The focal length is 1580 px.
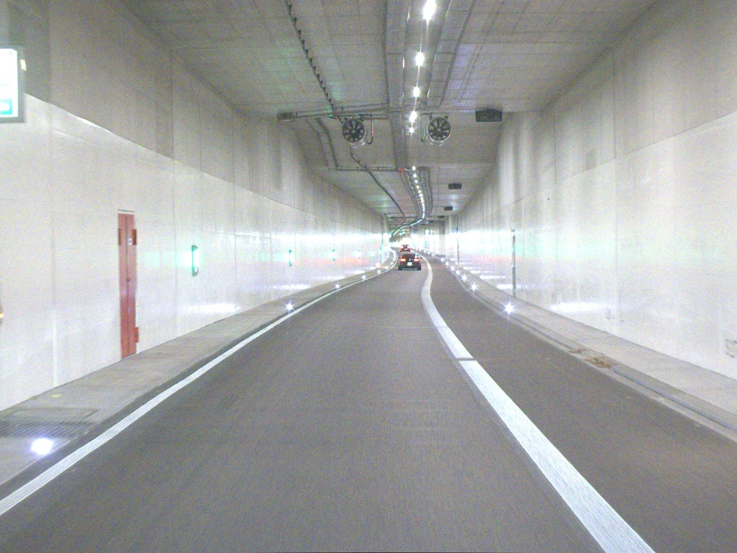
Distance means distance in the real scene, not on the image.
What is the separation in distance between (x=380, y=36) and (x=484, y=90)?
29.8ft

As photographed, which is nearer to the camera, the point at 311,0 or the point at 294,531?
the point at 294,531

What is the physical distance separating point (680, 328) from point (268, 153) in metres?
21.3

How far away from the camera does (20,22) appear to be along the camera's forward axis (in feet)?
48.8

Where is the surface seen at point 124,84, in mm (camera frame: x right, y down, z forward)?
(-3182, -2483, 20561)

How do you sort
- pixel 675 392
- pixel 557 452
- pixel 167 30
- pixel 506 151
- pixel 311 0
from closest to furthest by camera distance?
pixel 557 452
pixel 675 392
pixel 311 0
pixel 167 30
pixel 506 151

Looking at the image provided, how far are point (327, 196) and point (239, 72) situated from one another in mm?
34894

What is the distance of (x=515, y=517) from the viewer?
9311mm

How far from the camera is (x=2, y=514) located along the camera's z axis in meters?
9.23

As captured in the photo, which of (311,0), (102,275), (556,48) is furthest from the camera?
(556,48)

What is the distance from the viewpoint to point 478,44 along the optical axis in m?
26.6

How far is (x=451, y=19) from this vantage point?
23423 mm

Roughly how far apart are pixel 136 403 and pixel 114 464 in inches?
159

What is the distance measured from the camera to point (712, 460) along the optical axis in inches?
464

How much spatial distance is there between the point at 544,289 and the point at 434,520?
35.8 meters

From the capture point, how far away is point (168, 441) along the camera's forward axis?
42.1ft

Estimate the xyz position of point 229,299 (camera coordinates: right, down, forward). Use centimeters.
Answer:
(-286, 48, 3256)

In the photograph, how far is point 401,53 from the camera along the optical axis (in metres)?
26.5

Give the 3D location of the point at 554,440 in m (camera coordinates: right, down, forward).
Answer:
(1.54, 1.35, 13.08)

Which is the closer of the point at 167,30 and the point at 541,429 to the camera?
the point at 541,429

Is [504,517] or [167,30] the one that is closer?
[504,517]

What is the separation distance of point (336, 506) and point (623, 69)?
62.6 feet

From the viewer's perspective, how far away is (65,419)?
46.2 ft
